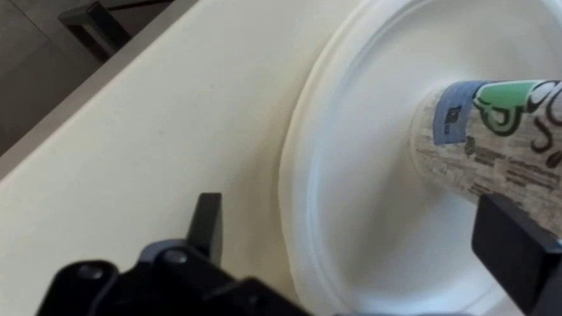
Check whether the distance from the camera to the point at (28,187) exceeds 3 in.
Yes
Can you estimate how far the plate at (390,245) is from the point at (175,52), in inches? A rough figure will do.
Roughly 7 in
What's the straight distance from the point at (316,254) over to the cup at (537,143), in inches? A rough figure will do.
Roughly 4 in
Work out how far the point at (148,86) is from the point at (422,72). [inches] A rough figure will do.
Roughly 6 in
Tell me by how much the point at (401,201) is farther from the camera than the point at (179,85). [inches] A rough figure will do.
Roughly 3 in
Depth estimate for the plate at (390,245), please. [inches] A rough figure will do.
Roughly 11 in
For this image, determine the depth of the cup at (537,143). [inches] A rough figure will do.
Roughly 8 in
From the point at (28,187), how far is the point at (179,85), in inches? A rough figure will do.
Roughly 3 in
